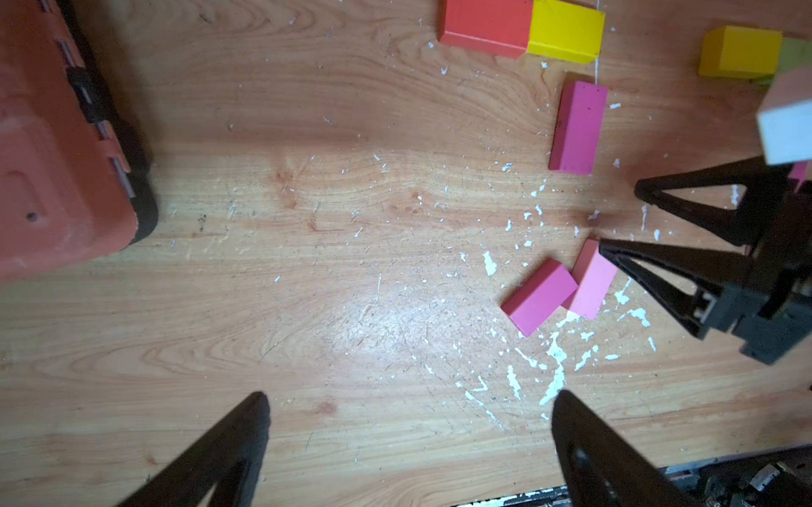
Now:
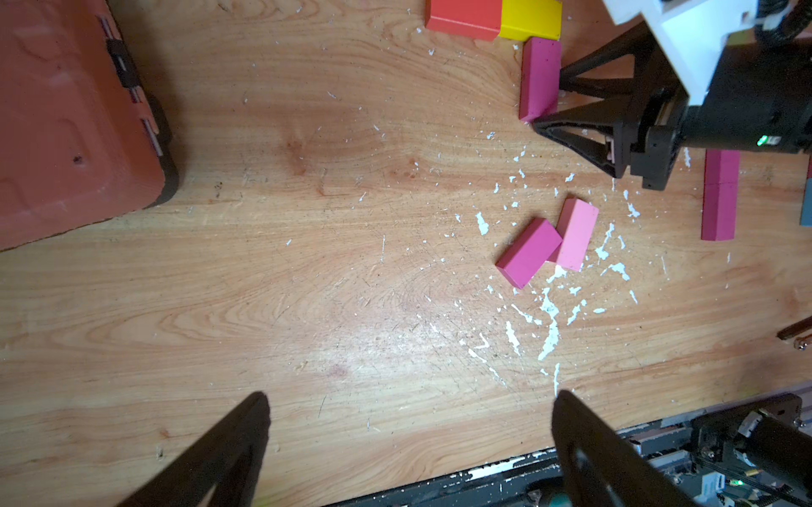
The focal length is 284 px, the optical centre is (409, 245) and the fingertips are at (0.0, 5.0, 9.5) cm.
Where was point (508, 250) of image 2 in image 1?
[516, 293]
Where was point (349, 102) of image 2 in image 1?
[346, 128]
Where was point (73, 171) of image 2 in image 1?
[27, 228]
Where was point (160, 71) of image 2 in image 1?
[136, 93]
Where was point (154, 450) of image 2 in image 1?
[142, 475]
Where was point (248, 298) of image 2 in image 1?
[234, 334]
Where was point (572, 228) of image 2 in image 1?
[590, 273]
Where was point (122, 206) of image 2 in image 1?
[88, 256]
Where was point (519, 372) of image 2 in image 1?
[517, 415]
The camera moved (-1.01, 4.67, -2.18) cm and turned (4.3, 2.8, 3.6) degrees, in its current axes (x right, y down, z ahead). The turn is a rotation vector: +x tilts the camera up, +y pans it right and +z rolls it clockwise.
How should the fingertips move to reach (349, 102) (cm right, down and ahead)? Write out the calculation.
In image 1: (346, 128)
Lens distortion: small
Without the rotation = (346, 128) rotated by (-4.3, -2.8, -3.6) degrees = (327, 155)
Parallax in y = 155 - 102 = 53 px
Pixels from centre = 155 - 245 = -90 px
Depth = (focal length * move down - pixels from centre * move ahead) / parallax = (284 * 4.67 - (-90) * (-2.18)) / 53 = (1326.28 - 196.2) / 53 = 1130.08 / 53 = 21.3 cm
Right of the camera ~ -4.6 cm
Down from the camera ~ -10.1 cm
Offset = (right, down, depth) - fingertips = (-4.6, -10.1, 21.3) - (0.0, 5.0, 9.5) = (-4.6, -15.1, 11.8) cm
Between the fingers? no
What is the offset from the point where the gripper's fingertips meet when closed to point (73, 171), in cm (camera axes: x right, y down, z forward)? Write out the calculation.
In image 1: (27, 228)
Lens distortion: small
Without the rotation = (27, 228) rotated by (-4.3, -2.8, -3.6) degrees = (-15, 275)
Parallax in y = 275 - 171 = 104 px
Pixels from centre = 275 - 245 = 30 px
Depth = (focal length * move down - pixels from centre * move ahead) / parallax = (284 * 4.67 - 30 * (-2.18)) / 104 = (1326.28 - (-65.4)) / 104 = 1391.68 / 104 = 13.4 cm
Right of the camera ~ -16.0 cm
Down from the camera ~ -3.3 cm
Offset = (right, down, depth) - fingertips = (-16.0, -3.3, 13.4) - (0.0, 5.0, 9.5) = (-16.0, -8.3, 3.9) cm
Between the fingers? no
